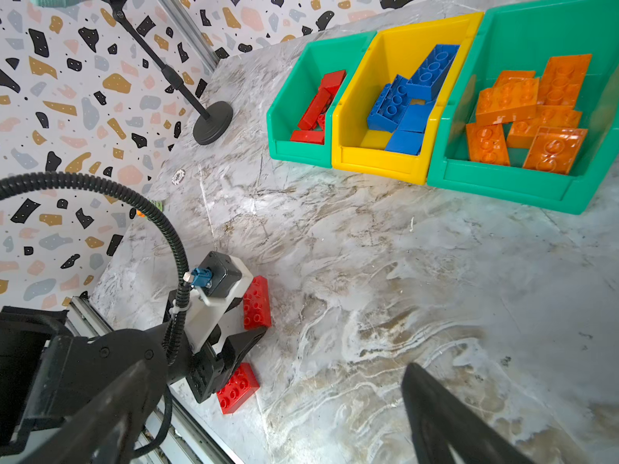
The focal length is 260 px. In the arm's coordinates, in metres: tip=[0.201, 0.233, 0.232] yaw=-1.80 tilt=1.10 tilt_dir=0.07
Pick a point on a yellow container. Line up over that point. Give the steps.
Yellow container: at (400, 47)
Where the gripper would land: (386, 394)
Offset right in the image ≈ 0.109 m
Offset up in the image ≈ 0.374 m
Image right, in the arm's axes = (cos(yaw), sin(yaw)) = (cos(-1.80), sin(-1.80)) = (-0.227, -0.974)
Image up, in the arm's axes = (-sin(yaw), cos(yaw)) = (0.974, -0.227)
Move = offset right * image right + offset up * image up = 0.109 * (-0.227, -0.974) + 0.374 * (0.974, -0.227) = (0.340, -0.191) m
Target = tip + move = (0.201, 0.233) + (0.340, -0.191) = (0.541, 0.042) m
Distance to move = sqrt(0.340^2 + (-0.191)^2) = 0.390 m
Lined up before moving (within 0.02 m)? 0.390 >= 0.02, so no
